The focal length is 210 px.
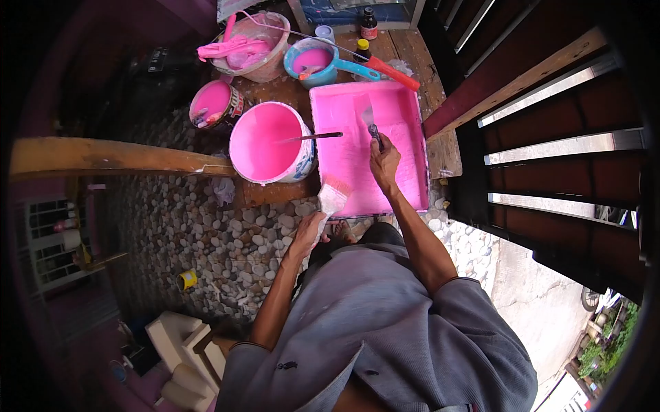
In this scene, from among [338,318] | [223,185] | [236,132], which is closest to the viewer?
[338,318]

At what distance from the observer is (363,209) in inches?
21.13

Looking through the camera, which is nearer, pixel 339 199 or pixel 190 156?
pixel 190 156

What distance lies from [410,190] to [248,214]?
1188mm

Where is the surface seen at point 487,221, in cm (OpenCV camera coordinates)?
(75.2, 5.3, 81.5)

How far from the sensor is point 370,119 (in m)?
0.486

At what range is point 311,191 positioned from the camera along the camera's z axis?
1.993 ft

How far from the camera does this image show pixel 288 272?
0.408 m

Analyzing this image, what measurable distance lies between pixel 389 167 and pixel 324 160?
0.182 metres

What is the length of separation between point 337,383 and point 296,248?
0.984 ft

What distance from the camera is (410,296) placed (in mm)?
303

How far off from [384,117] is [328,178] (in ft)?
0.758

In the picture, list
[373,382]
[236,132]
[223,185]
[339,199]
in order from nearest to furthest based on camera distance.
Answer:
1. [373,382]
2. [236,132]
3. [339,199]
4. [223,185]

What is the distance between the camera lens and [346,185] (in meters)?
0.525

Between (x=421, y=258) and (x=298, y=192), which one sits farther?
(x=298, y=192)

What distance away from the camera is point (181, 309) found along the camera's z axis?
1.693 m

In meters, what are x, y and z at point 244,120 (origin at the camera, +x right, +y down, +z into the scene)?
(-0.199, -0.210, 0.428)

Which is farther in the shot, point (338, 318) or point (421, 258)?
point (421, 258)

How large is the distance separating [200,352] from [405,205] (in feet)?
5.384

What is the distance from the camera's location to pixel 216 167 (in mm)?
462

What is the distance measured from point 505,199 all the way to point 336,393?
183.5cm

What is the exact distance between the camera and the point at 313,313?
0.983 ft

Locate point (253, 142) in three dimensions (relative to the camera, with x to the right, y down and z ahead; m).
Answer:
(-0.210, -0.185, 0.519)
